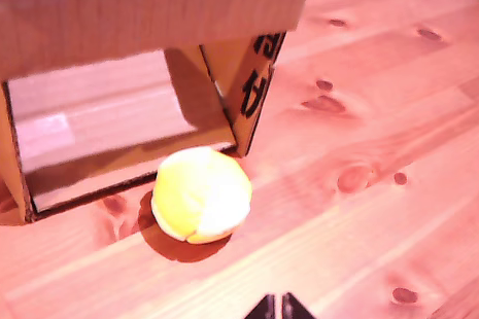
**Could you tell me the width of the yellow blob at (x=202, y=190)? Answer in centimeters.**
Best guess: 5.5 cm.

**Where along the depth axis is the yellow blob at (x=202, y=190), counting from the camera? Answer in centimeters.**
Looks like 24.9 cm.

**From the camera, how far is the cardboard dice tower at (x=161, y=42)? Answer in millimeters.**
I'd estimate 209 mm.

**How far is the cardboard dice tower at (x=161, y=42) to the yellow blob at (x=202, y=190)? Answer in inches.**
3.1 in or so.

